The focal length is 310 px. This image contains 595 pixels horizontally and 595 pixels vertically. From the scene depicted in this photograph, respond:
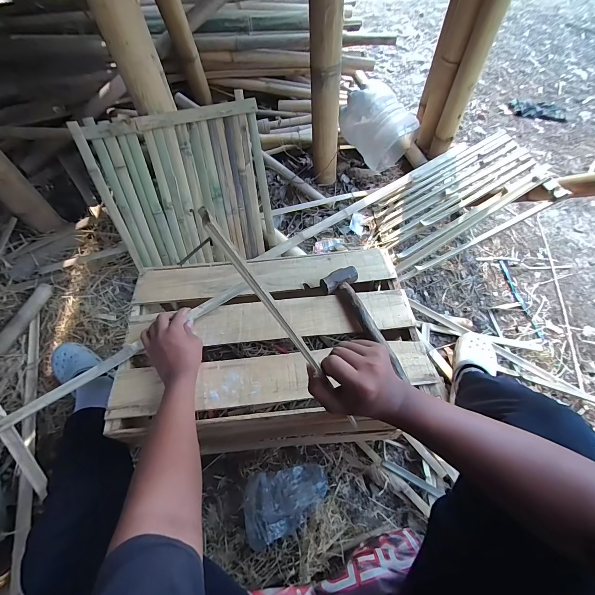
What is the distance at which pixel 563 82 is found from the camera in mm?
1858

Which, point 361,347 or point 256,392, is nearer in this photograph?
point 361,347

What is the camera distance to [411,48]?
2.102 metres

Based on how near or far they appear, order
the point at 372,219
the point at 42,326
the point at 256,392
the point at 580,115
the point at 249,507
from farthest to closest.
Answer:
the point at 580,115, the point at 372,219, the point at 42,326, the point at 249,507, the point at 256,392

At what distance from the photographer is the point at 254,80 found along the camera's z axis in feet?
4.755

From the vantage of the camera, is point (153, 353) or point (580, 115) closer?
point (153, 353)

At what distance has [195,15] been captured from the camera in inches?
44.22

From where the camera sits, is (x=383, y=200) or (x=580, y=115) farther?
(x=580, y=115)

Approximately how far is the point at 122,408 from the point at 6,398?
0.553 m

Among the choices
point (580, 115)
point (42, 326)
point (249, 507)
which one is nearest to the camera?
point (249, 507)

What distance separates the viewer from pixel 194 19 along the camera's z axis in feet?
3.706

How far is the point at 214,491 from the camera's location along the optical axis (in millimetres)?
759

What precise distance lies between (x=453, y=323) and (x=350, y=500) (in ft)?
1.923

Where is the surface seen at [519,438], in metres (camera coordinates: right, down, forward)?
(0.245, 0.155, 0.337)

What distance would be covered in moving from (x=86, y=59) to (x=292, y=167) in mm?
907

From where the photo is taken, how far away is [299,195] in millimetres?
1243

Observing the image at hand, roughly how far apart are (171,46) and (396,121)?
89.5 centimetres

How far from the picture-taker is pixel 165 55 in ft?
3.923

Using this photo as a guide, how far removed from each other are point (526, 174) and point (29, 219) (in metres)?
1.549

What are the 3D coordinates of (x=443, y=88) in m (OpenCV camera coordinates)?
(0.528, -0.757, 1.107)

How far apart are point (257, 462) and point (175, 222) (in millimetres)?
741

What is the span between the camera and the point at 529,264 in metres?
1.121

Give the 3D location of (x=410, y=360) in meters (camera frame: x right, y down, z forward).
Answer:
(0.210, 0.118, 0.570)
